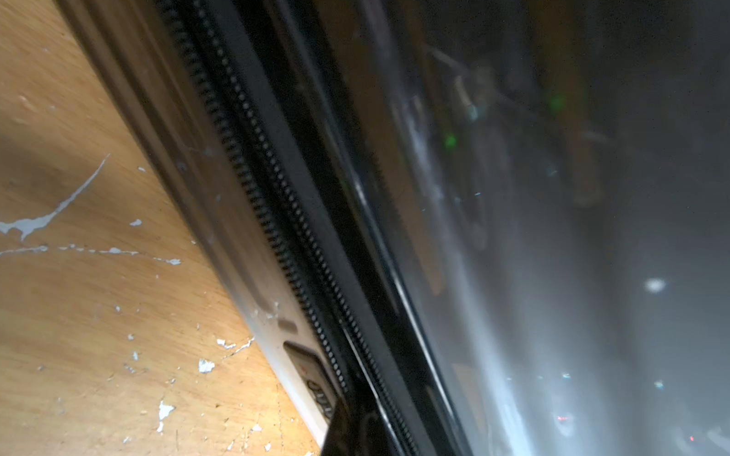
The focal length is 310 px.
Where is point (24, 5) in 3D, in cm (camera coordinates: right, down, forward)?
(-14.4, -8.8, 12.0)

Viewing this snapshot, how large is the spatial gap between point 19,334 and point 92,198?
0.058 meters

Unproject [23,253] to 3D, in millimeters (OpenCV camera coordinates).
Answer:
(-139, 10, 114)

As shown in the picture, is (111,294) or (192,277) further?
(192,277)

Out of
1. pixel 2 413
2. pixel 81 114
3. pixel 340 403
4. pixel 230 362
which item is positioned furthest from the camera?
pixel 230 362

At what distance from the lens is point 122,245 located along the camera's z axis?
0.138 m

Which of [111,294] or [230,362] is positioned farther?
[230,362]

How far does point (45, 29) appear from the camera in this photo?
12.4 cm

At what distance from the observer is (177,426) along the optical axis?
14.9 cm

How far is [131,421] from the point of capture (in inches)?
5.35

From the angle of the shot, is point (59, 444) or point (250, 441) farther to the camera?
point (250, 441)

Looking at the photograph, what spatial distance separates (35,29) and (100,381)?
0.146m

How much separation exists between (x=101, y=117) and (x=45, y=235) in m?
0.055

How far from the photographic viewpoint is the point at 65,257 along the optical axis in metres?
0.123

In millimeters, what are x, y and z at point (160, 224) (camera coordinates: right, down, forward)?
(-105, -2, 149)

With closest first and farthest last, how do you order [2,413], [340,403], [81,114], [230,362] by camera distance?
1. [340,403]
2. [2,413]
3. [81,114]
4. [230,362]

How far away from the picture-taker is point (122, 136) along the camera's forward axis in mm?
141

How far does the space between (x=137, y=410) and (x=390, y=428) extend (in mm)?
129

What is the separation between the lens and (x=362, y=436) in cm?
7.8

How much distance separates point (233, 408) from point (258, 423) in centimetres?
2.0

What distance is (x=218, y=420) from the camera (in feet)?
0.536

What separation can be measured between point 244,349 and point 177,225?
76 mm

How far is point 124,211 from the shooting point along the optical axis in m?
0.139
